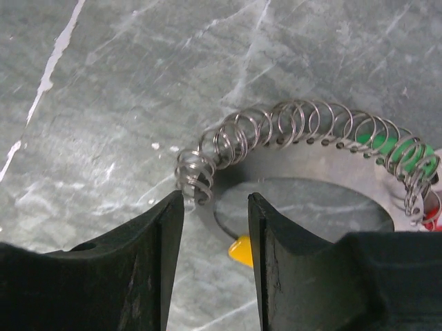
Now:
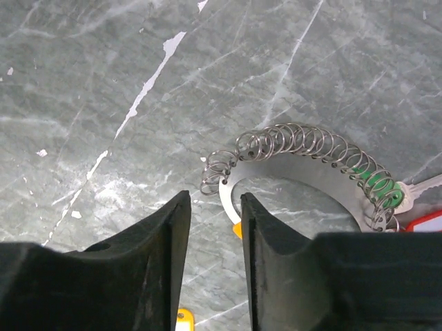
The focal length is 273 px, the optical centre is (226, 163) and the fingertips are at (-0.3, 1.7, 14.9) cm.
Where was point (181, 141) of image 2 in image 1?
[122, 122]
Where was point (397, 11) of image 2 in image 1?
out of view
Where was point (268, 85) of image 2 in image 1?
[240, 33]
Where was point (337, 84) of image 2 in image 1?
[340, 27]
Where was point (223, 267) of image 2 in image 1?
[195, 278]
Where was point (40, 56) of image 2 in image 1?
out of view
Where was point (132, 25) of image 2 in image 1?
out of view
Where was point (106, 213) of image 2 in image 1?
[34, 223]
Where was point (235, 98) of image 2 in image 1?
[192, 55]
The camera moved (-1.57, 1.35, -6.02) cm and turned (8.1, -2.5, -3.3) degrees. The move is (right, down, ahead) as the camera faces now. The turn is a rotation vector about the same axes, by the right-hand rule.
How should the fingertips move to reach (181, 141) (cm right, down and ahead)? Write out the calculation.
Match in image 1: (122, 122)
Lens distortion: small
Without the rotation = (122, 122) rotated by (-8.1, 2.5, 3.3) degrees = (138, 156)
Disparity in x = 138 − 181 = -43 px
Pixels from centre = 138 − 226 = -88 px
Depth = (focal length × move right − pixels from centre × move ahead) / disparity = (273 × (-1.57) − (-88) × (-6.02)) / (-43) = (-428.61 − 529.76) / (-43) = -958.37 / (-43) = 22.3 cm
Right of the camera = (x − centre x) × depth / focal length = (181 − 226) × 22.3 / 273 = -3.7 cm
Down from the camera = (y − centre y) × depth / focal length = (141 − 163) × 22.3 / 273 = -1.8 cm
Offset = (right, down, depth) − fingertips = (-3.7, -1.8, 22.3) − (-0.3, 1.7, 14.9) = (-3.4, -3.5, 7.4) cm
Is that point where the fingertips would close? no
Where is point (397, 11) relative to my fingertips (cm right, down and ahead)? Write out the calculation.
Match in image 1: out of view, so can't triangulate
Depth by eye ≈ 19.6 cm
Right of the camera ≈ 12.5 cm
Down from the camera ≈ -11.1 cm
Offset = (right, down, depth) − fingertips = (12.5, -11.1, 19.6) − (-0.3, 1.7, 14.9) = (12.8, -12.8, 4.7) cm
Is that point where the fingertips would close? no
